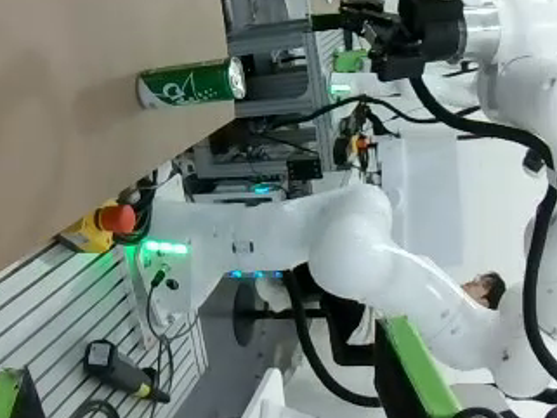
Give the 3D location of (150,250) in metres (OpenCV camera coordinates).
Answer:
(-0.203, 0.067, 0.977)

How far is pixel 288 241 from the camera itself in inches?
37.00

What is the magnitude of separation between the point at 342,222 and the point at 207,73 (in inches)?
11.24

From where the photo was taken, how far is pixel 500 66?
73.1cm

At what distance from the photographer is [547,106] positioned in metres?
0.698

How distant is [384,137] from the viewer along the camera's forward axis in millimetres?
2915

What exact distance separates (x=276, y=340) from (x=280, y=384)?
2851 millimetres

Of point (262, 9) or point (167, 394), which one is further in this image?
point (262, 9)

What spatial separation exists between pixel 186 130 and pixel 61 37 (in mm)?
321

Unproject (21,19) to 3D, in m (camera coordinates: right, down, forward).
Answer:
(-0.241, -0.179, 0.539)

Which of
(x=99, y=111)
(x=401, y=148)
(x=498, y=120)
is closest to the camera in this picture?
(x=99, y=111)

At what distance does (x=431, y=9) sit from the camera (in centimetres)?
66.9

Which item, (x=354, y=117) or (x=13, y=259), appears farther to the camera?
(x=354, y=117)

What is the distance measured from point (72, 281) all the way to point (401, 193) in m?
2.166

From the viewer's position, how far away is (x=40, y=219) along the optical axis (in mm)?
579

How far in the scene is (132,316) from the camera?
3.177ft

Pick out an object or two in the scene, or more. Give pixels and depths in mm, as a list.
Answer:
- green can (193,84): 730 mm

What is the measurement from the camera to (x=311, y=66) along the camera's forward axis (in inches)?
97.33
